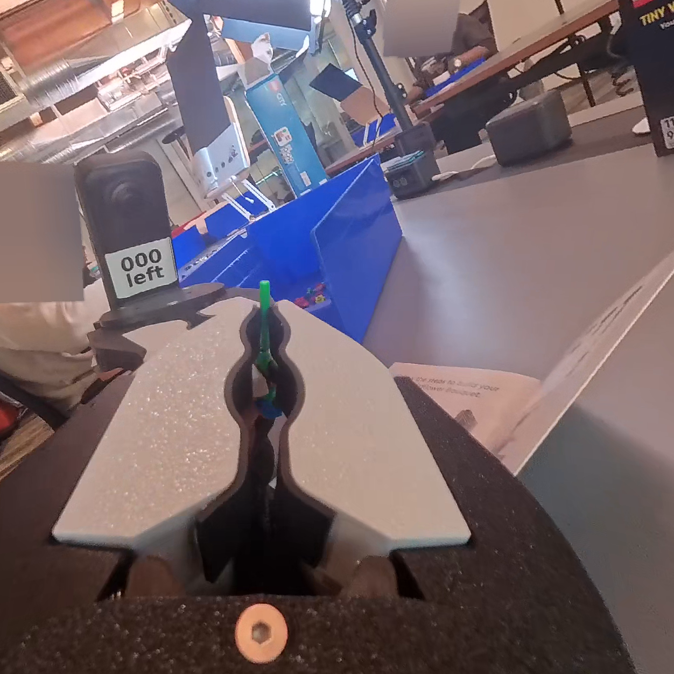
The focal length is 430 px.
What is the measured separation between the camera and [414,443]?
0.274 feet

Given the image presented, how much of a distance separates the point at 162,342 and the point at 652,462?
0.187 meters

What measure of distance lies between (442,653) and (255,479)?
0.593ft

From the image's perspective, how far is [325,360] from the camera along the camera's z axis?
10.2 cm

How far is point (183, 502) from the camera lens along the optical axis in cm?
6.6

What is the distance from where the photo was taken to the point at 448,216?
540 mm

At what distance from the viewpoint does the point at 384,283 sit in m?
0.452

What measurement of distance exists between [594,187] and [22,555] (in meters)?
0.464

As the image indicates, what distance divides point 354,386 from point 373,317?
29.9cm

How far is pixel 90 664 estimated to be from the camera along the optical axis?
4.4 cm

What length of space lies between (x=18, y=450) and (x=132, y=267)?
4.320 meters

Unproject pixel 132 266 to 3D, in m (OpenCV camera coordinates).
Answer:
(-0.120, -0.042, 0.238)

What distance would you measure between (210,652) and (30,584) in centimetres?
2.7

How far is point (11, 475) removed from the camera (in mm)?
65

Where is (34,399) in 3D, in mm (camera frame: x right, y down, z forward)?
(-742, 153, 962)

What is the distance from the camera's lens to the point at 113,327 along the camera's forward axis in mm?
207

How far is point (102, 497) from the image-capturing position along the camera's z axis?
0.064m

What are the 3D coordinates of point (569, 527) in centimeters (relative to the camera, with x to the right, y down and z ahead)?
(7.8, 6.5, 16.4)
